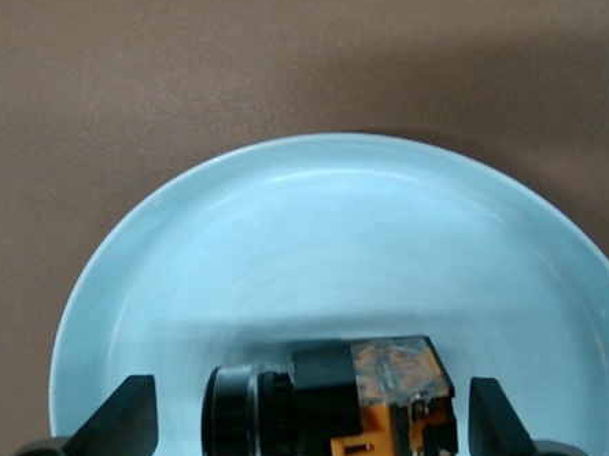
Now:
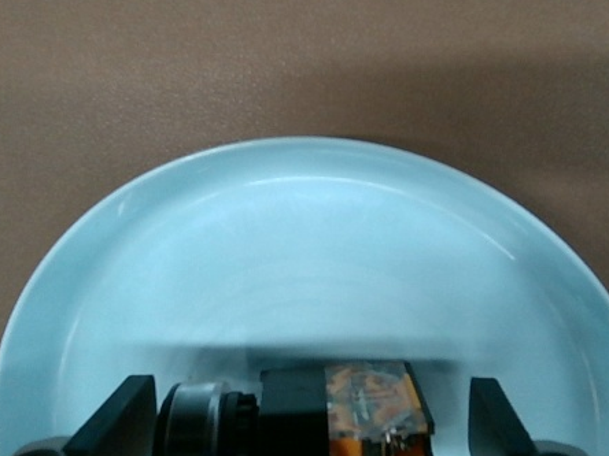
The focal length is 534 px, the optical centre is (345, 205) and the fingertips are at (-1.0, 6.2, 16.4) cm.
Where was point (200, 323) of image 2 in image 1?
[235, 312]
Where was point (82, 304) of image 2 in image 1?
[125, 301]
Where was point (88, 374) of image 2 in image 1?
[134, 364]
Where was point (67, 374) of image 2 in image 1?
[115, 365]
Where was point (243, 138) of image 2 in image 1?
[262, 139]
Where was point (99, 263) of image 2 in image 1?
[138, 263]
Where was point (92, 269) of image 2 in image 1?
[132, 268]
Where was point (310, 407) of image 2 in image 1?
[340, 381]
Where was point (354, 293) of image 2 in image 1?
[375, 275]
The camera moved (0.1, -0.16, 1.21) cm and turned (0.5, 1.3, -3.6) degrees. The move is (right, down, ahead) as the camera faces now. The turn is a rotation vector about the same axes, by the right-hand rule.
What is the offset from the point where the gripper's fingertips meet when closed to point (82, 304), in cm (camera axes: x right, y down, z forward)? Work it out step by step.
Same point in image 1: (125, 301)
Lens distortion: small
Corrected for the turn = (125, 301) rotated by (-0.5, -1.3, 3.6) degrees = (105, 292)
Disparity in x = 105 − 82 = 23 px
Pixels from centre = 105 − 345 = -240 px
Depth = (focal length × move right − pixels from centre × move ahead) ÷ disparity = (534 × 0.1 − (-240) × 1.21) ÷ 23 = (53.4 − (-290.4)) ÷ 23 = 343.8 ÷ 23 = 14.9 cm
Right of the camera = (x − centre x) × depth ÷ focal length = (82 − 345) × 14.9 ÷ 534 = -7.3 cm
Down from the camera = (y − centre y) × depth ÷ focal length = (304 − 205) × 14.9 ÷ 534 = 2.8 cm
From the fingertips = (right, down, depth) − fingertips = (-7.3, 2.8, 14.9) − (-1.0, 6.2, 16.4) = (-6.3, -3.4, -1.5) cm
Would closing now pinch that exact spot? no
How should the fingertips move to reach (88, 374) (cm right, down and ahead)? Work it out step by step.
Same point in image 1: (134, 364)
Lens distortion: small
Corrected for the turn = (134, 364) rotated by (-0.5, -1.3, 3.6) degrees = (109, 356)
Disparity in x = 109 − 88 = 21 px
Pixels from centre = 109 − 345 = -236 px
Depth = (focal length × move right − pixels from centre × move ahead) ÷ disparity = (534 × 0.1 − (-236) × 1.21) ÷ 21 = (53.4 − (-285.56)) ÷ 21 = 338.96 ÷ 21 = 16.1 cm
Right of the camera ≈ -7.9 cm
Down from the camera ≈ 5.2 cm
From the fingertips = (right, down, depth) − fingertips = (-7.9, 5.2, 16.1) − (-1.0, 6.2, 16.4) = (-6.9, -1.0, -0.3) cm
Would closing now pinch that exact spot? no
